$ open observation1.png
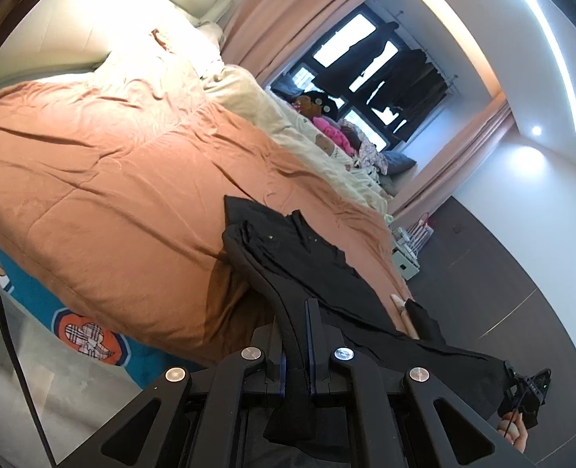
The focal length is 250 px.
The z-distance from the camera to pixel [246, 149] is ninety-two centimetres.
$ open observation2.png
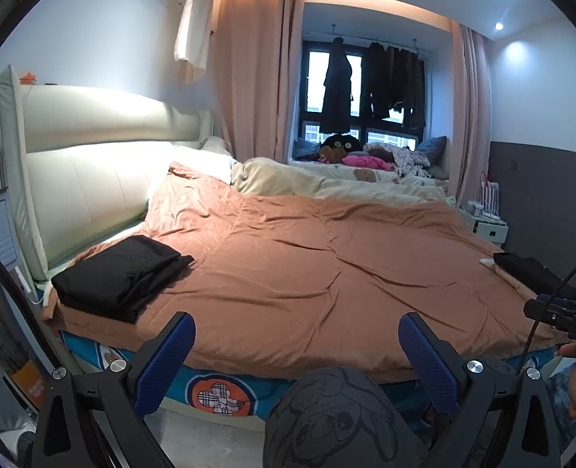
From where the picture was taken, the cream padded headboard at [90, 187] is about sixty-four centimetres away.
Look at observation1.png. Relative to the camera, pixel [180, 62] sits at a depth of seventy-four centimetres.
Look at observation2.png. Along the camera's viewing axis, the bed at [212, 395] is forty centimetres out.
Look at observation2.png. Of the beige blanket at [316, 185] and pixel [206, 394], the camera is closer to pixel [206, 394].
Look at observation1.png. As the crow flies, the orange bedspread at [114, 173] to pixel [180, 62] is seventy-one centimetres.
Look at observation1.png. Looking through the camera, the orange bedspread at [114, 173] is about thirty-six centimetres away.
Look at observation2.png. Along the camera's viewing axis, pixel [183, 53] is ninety-four centimetres out.
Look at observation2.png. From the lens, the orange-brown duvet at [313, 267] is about sixty-four centimetres away.
